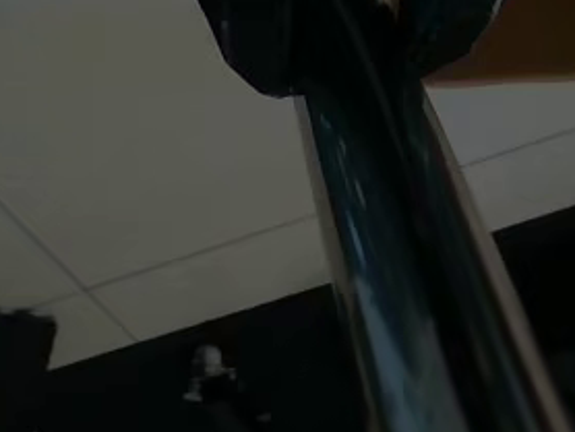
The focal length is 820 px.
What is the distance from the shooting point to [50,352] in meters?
1.27

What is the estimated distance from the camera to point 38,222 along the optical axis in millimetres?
1047

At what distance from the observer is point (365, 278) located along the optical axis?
82mm

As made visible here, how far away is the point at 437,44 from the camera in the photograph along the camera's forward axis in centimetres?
9.3

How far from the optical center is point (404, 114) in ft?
0.29

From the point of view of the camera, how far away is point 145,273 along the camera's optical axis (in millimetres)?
1163

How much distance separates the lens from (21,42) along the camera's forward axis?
84.4 cm

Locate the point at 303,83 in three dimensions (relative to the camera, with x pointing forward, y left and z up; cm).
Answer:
(9.6, -0.2, 1.6)

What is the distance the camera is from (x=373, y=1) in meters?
0.10

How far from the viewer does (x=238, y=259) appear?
1.17 meters
